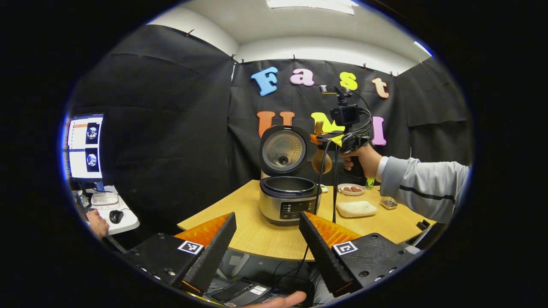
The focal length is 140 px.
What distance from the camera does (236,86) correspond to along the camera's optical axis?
1.159 meters

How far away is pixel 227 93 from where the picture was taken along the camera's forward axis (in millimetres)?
1092

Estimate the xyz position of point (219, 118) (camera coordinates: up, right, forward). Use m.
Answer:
(0.344, -0.444, 1.040)

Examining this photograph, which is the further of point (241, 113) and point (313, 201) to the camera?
point (241, 113)

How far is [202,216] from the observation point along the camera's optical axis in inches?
16.77

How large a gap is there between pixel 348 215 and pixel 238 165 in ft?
3.054

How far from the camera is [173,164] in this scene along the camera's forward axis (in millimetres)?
719

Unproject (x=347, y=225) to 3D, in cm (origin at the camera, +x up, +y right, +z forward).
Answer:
(-31.5, 29.5, 40.6)

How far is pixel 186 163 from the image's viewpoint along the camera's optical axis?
0.810m

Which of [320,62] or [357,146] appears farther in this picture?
[320,62]

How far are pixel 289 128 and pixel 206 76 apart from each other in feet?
3.042

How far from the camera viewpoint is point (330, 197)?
71.0 cm

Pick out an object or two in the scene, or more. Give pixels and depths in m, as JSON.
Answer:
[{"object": "wooden table", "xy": [257, 233], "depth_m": 0.375}]

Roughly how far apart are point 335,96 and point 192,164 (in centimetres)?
133.6

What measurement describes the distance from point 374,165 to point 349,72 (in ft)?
4.386

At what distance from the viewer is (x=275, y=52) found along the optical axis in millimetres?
1144

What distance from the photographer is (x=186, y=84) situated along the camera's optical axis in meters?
0.712

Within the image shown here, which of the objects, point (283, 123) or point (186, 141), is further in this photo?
point (283, 123)
